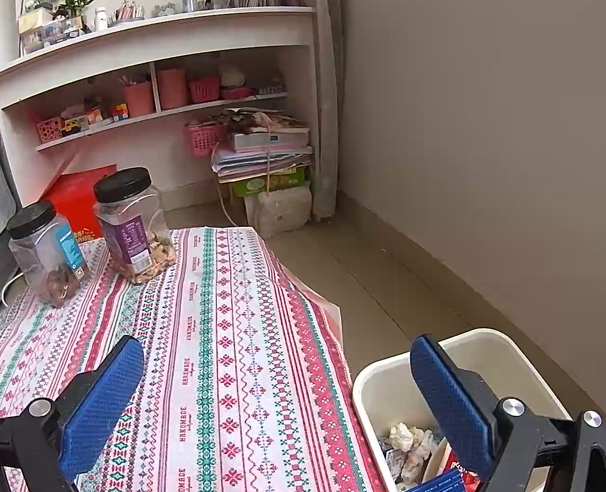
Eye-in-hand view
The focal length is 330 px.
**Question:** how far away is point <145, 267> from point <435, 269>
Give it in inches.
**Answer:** 27.3

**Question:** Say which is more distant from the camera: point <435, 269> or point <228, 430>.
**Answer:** point <435, 269>

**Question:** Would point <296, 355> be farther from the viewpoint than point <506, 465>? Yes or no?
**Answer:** yes

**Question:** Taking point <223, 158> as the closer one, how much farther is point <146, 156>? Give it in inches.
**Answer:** 9.2

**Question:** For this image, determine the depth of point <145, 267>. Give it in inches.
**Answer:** 18.8

